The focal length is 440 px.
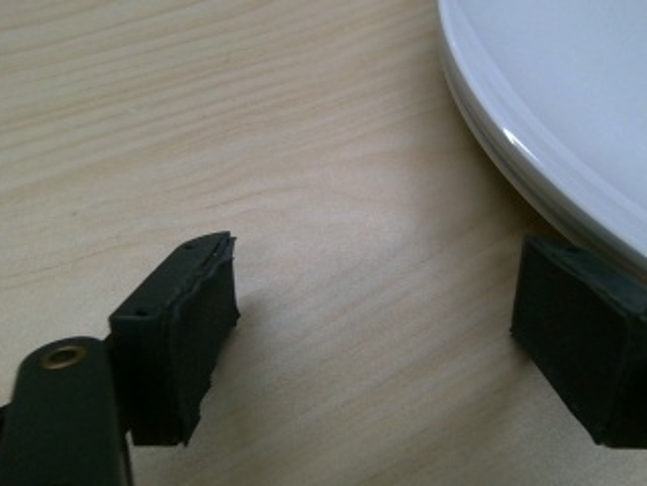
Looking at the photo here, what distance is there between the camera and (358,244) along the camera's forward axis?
0.12 m

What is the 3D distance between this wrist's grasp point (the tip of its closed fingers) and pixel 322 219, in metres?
0.02

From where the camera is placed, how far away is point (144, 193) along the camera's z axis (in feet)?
0.42

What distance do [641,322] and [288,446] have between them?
0.07 meters

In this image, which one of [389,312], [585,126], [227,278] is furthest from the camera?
[585,126]

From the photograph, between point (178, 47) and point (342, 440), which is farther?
point (178, 47)

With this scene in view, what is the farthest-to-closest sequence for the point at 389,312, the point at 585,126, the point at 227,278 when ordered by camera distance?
1. the point at 585,126
2. the point at 389,312
3. the point at 227,278

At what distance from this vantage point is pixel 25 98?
0.483 feet

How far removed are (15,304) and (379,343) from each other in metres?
0.09

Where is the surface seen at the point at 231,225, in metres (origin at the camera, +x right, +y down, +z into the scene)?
(-0.025, -0.005, 0.122)

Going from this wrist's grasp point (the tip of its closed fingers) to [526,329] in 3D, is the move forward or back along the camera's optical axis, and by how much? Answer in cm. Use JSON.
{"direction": "back", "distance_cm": 2.3}

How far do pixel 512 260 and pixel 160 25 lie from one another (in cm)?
14.9

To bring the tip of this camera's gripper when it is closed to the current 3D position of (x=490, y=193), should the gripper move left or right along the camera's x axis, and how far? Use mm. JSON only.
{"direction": "right", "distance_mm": 34}

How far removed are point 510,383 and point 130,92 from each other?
144mm

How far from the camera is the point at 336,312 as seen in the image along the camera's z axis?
109mm

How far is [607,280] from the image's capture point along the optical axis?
0.229 ft

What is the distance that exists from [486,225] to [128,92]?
0.12 metres

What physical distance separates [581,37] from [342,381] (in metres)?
0.14

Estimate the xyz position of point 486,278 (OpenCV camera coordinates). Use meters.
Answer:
(0.042, 0.009, 0.112)

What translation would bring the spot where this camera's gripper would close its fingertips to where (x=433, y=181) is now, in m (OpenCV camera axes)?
(0.018, -0.026, 0.015)

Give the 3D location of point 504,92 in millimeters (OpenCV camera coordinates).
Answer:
(46, -38, 110)

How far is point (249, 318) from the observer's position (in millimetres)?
109

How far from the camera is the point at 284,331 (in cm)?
10.7

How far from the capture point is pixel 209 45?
0.16 m

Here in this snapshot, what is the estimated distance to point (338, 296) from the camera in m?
0.11

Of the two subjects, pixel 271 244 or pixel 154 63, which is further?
pixel 154 63

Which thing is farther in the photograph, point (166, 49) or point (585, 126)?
point (166, 49)
